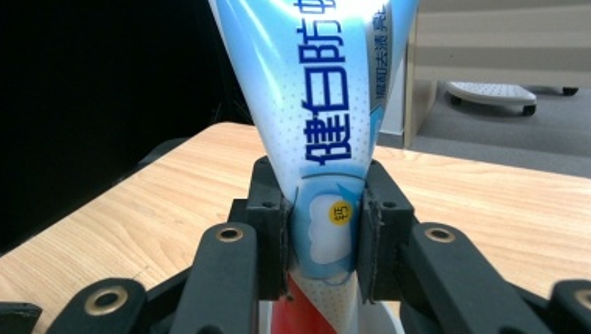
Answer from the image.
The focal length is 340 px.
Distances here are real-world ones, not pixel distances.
**What's the distance between point (380, 247) and point (269, 66)?**
The segment joining point (380, 247) and point (269, 66) has a length of 1.9 inches.

**Distance from camera: which is greater, the tube at (322, 104) or point (142, 55)?**
Of the tube at (322, 104) and point (142, 55), the more distant from the viewpoint is point (142, 55).

**If you stretched a string from the tube at (322, 104) straight to point (142, 55), how long would it be?**
The distance of the tube at (322, 104) from point (142, 55) is about 58.0 inches.

**What distance separates point (269, 66) from the camera?**
As far as I can tell, point (269, 66) is 3.0 inches from the camera.

**What distance is point (380, 247) from the camera at?**
Point (380, 247) sits 3.0 inches from the camera.

**At what distance from the camera does point (160, 280) appear?**
Point (160, 280) has a depth from the camera of 10.8 inches.

**Tell me how far into the scene point (314, 208) sits, measured from the camera.**
Along the camera's viewing axis, point (314, 208) is 3.2 inches out.

